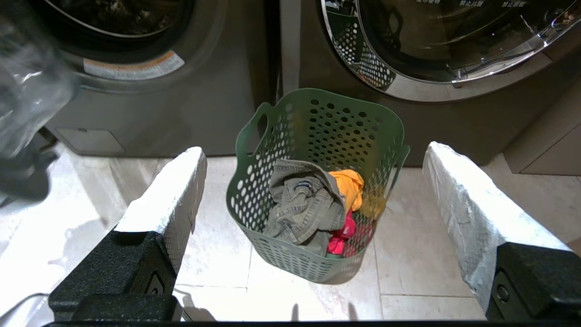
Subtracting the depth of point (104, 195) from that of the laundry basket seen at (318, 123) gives -119 mm.
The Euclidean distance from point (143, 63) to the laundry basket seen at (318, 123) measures 455 mm.
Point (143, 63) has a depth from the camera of 702 mm.
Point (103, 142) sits 894 mm from the camera.
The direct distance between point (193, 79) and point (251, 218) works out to 361 mm.
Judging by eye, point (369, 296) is 732 mm from the camera.
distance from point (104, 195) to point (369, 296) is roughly 824 mm
